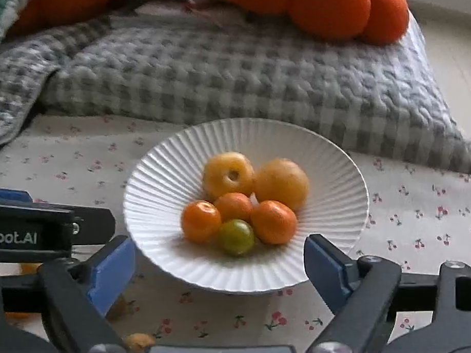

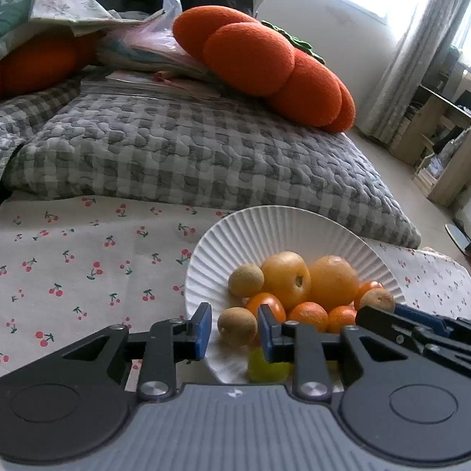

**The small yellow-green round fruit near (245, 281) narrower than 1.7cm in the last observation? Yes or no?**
No

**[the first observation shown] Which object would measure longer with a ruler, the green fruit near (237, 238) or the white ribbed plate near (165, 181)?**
The white ribbed plate

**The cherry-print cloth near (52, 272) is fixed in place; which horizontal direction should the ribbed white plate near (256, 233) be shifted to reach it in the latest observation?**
Left

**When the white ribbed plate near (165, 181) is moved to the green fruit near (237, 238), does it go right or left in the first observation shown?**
Right

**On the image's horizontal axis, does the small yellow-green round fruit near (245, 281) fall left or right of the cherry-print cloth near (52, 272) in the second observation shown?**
Right

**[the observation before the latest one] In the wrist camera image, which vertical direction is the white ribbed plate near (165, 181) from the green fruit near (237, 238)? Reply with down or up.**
Up

